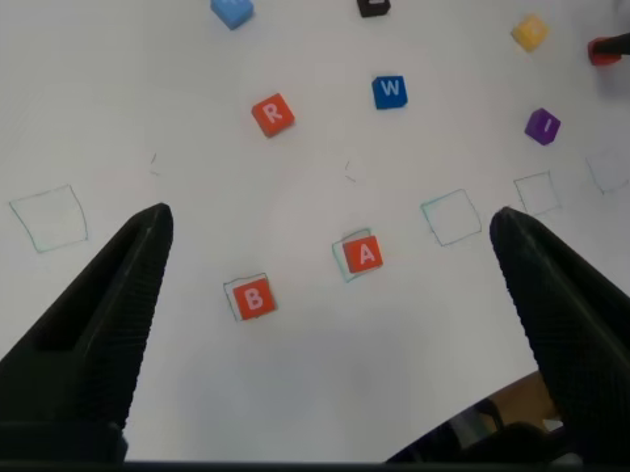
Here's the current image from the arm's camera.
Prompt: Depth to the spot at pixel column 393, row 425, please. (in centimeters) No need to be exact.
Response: About 41cm.

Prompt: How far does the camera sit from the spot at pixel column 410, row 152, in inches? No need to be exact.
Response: I'd say 18in.

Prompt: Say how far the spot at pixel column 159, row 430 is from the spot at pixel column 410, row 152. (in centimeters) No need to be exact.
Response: My estimate is 36cm.

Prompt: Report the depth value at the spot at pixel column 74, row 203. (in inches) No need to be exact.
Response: About 14in from the camera.

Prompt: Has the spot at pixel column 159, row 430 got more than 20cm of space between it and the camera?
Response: Yep

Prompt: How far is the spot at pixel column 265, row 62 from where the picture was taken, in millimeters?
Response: The spot at pixel column 265, row 62 sits about 418mm away.

